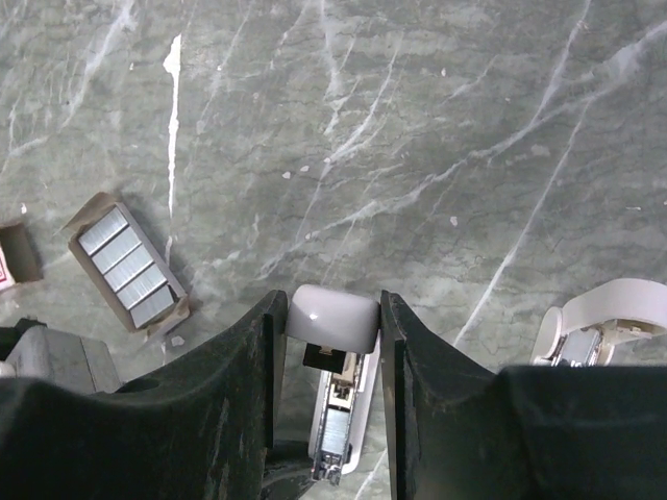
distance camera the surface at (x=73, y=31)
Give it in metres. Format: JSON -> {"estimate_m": 0.267}
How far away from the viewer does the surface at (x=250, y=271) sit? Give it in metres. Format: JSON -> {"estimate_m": 0.263}
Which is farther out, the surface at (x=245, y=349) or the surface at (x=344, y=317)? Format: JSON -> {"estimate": "surface at (x=344, y=317)"}
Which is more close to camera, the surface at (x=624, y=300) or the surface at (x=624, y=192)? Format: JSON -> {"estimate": "surface at (x=624, y=300)"}
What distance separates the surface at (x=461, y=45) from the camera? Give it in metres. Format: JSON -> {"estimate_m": 0.222}
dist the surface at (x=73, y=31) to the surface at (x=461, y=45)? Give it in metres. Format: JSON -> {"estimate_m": 0.221}
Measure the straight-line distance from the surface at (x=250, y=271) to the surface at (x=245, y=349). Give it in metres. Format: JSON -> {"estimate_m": 0.167}
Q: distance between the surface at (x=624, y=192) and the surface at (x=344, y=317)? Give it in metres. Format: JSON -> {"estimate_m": 0.168}
